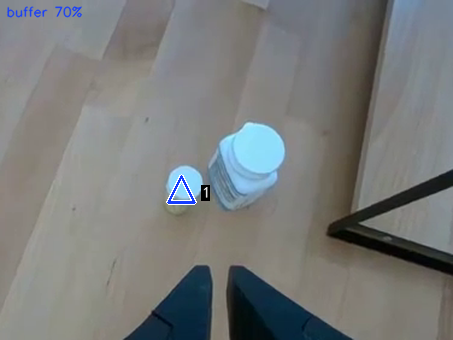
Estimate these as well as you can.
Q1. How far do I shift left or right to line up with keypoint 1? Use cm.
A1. 1.1 centimetres left

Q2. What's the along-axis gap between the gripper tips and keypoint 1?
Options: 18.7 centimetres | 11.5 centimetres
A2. 18.7 centimetres

